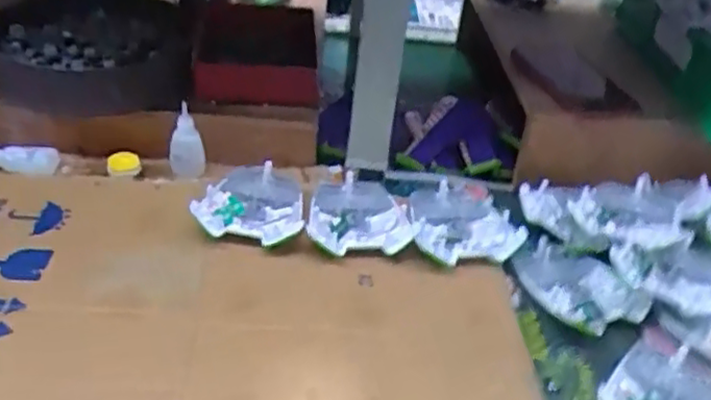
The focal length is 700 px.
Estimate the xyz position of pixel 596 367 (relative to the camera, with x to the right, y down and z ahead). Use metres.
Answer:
(0.189, 0.131, 0.548)

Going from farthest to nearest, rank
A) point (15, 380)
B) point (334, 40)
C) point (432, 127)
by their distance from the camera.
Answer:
1. point (334, 40)
2. point (432, 127)
3. point (15, 380)

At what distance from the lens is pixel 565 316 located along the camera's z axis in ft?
1.916

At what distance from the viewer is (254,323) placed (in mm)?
555

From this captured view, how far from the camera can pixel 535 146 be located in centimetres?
71.9

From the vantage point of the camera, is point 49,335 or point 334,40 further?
point 334,40

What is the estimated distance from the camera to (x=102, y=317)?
546 millimetres

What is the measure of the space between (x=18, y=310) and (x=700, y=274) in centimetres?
57.6

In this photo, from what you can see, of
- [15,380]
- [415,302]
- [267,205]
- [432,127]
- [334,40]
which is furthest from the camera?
[334,40]

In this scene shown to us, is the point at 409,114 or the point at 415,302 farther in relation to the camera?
the point at 409,114

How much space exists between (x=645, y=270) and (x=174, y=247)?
1.334ft

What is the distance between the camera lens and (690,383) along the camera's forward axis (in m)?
0.547

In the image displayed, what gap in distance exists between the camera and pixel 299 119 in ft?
2.372

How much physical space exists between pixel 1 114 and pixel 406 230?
15.90 inches

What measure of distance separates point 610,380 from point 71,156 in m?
0.536

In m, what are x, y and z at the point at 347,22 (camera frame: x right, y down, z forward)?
(-0.013, -0.295, 1.161)

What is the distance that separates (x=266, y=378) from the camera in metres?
0.517

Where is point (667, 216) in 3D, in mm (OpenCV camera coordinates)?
(293, 15, 657)

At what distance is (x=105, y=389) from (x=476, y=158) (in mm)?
499

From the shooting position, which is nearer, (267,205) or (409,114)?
(267,205)

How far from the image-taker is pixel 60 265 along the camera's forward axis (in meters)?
0.589

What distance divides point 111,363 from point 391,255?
252 millimetres

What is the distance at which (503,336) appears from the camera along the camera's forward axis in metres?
0.580
